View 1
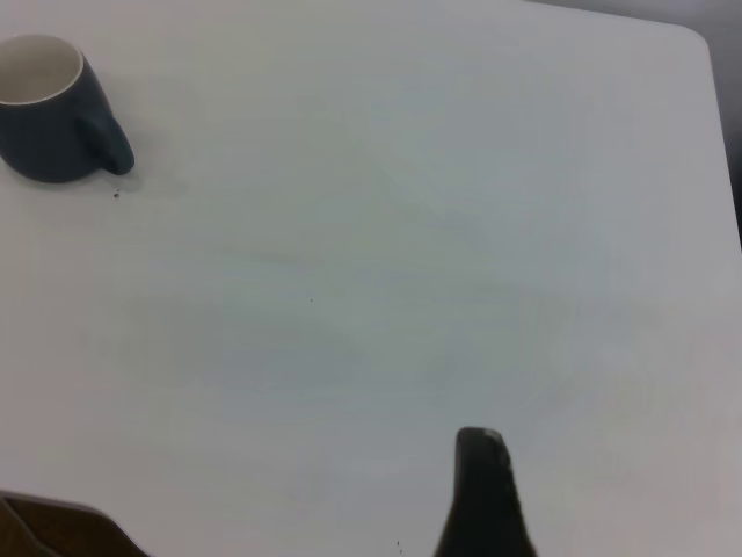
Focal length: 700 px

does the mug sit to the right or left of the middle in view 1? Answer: Left
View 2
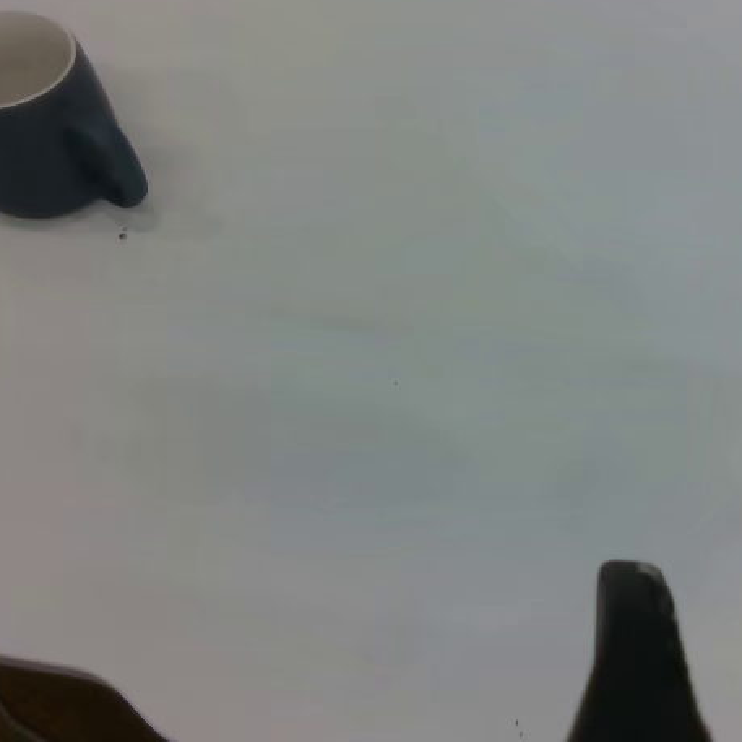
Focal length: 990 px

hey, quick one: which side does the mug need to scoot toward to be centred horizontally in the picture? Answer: Right
